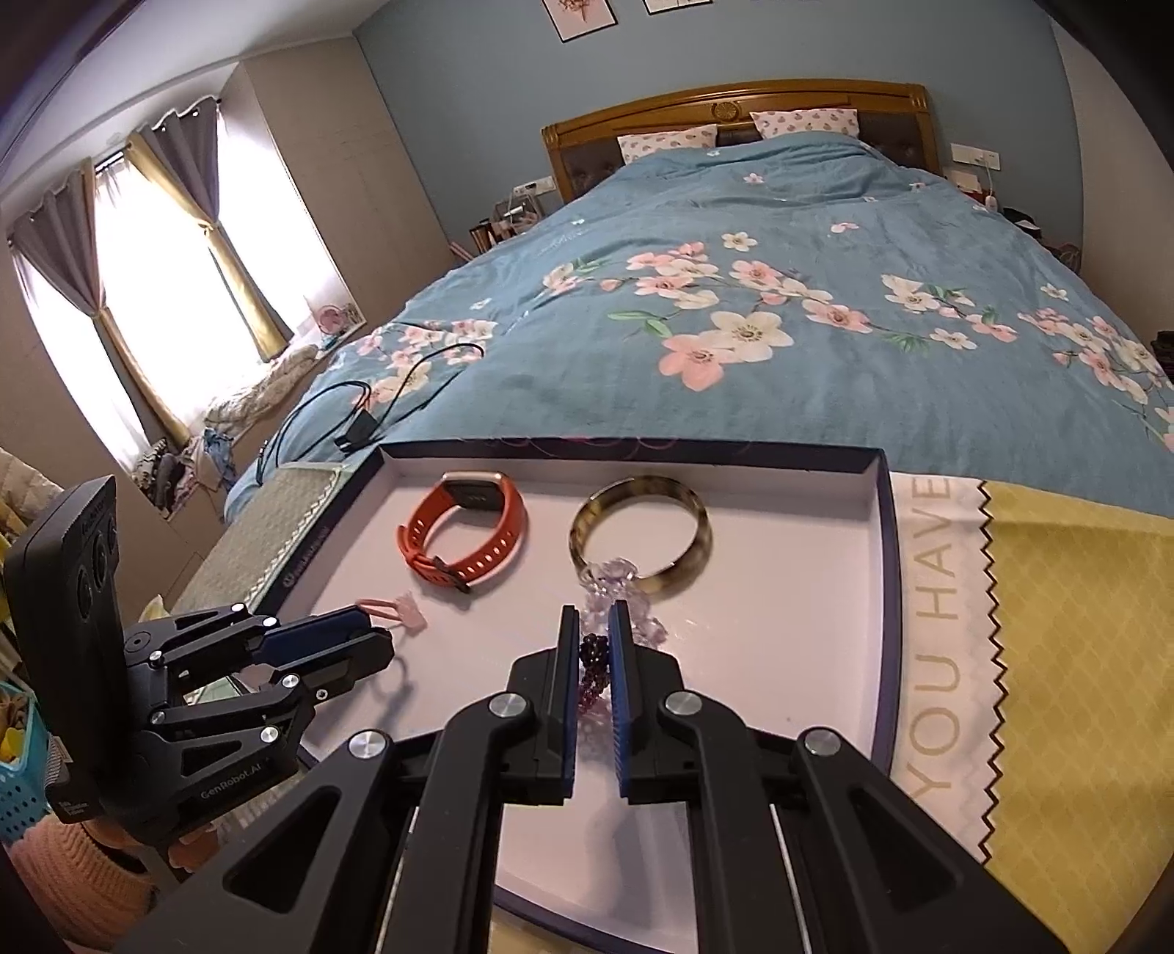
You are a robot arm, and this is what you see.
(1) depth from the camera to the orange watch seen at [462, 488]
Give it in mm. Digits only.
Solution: 235
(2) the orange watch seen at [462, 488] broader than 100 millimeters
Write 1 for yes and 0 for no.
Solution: 0
